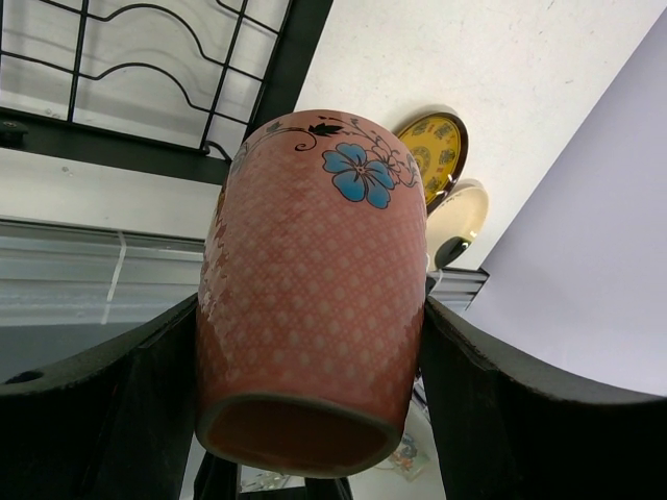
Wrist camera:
The yellow plate located at 433,156 has a depth from the camera of 0.511 m.
The range from the camera to the counter located at 417,53 is 0.411 m.
The range offset of the surface at 581,259 beyond the surface at 292,385 is 0.625 m.
distance from the counter located at 417,53 to the yellow plate located at 433,156 is roughly 0.135 m
